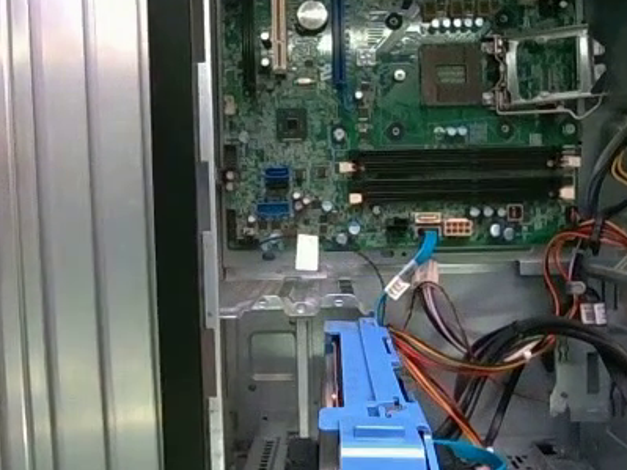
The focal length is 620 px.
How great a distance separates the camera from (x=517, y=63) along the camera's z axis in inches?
16.61

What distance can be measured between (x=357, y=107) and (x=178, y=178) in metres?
0.187

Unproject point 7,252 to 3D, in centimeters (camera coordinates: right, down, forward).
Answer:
(-22.5, 1.3, 45.7)

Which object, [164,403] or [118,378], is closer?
[164,403]

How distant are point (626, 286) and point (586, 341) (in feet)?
0.131

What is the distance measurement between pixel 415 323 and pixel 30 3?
361mm

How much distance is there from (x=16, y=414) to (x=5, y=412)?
11 millimetres

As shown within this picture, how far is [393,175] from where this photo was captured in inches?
16.75

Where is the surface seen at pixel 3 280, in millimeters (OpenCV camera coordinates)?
(-228, 33, 457)

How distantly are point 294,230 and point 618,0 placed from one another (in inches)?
9.87

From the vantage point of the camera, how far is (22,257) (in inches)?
17.99

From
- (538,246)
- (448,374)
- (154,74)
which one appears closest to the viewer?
(154,74)

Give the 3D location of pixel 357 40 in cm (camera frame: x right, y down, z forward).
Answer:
(3.0, -13.4, 42.5)

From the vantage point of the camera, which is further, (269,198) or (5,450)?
(5,450)

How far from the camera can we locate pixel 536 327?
38.2 cm

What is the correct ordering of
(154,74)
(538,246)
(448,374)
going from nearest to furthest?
(154,74), (448,374), (538,246)

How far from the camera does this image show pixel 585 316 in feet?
1.315

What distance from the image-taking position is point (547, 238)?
42.8 cm

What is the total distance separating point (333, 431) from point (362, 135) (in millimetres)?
307

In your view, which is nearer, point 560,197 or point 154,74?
point 154,74

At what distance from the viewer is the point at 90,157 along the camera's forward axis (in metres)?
0.452

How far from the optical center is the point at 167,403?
0.280 metres

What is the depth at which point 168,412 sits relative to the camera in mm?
280
